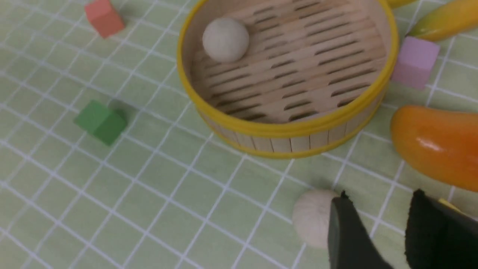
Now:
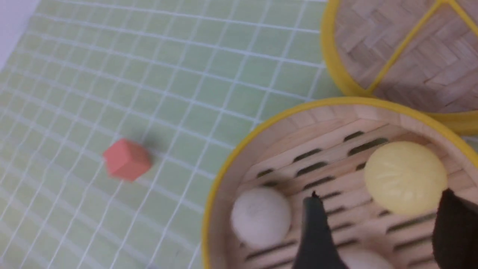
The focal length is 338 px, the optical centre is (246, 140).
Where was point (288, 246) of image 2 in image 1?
[239, 68]
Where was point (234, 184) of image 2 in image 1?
[205, 21]
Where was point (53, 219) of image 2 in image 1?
[15, 67]
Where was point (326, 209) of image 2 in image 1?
[273, 43]
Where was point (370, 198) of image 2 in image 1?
[306, 35]
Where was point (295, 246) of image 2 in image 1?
[245, 67]
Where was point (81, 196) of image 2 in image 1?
[49, 49]
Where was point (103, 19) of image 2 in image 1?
out of view
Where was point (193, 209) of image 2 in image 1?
[161, 57]
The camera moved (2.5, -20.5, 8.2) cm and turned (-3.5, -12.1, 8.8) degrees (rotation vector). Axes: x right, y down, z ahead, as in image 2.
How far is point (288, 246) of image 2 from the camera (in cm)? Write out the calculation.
In image 1: (239, 68)
Lens distortion: small
With the camera's turn undone = (239, 68) rotated by (3.5, 12.1, -8.8) degrees = (298, 41)
Parallax in y = 41 − 246 = -205 px
Pixels from centre = 41 − 140 = -99 px
Depth = (focal length × move down − pixels from centre × move ahead) ÷ parallax = (338 × (-20.5) − (-99) × 8.2) ÷ (-205) = (-6929 − (-811.8)) ÷ (-205) = -6117.2 ÷ (-205) = 29.8 cm
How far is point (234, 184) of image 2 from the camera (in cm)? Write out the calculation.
In image 1: (205, 21)
Lens distortion: small
With the camera's turn undone = (205, 21) rotated by (3.5, 12.1, -8.8) degrees = (257, 1)
Parallax in y = 1 − 184 = -183 px
Pixels from centre = 1 − 140 = -139 px
Depth = (focal length × move down − pixels from centre × move ahead) ÷ parallax = (338 × (-20.5) − (-139) × 8.2) ÷ (-183) = (-6929 − (-1139.8)) ÷ (-183) = -5789.2 ÷ (-183) = 31.6 cm
